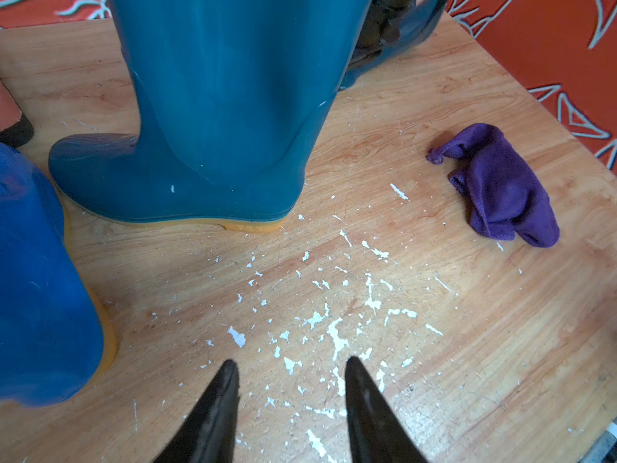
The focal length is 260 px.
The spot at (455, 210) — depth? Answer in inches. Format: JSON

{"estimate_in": 13.9}

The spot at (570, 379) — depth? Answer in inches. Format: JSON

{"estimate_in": 11.5}

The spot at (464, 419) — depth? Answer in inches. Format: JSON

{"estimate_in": 10.1}

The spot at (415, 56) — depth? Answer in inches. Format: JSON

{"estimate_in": 18.7}

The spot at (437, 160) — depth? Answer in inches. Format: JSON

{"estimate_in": 14.8}

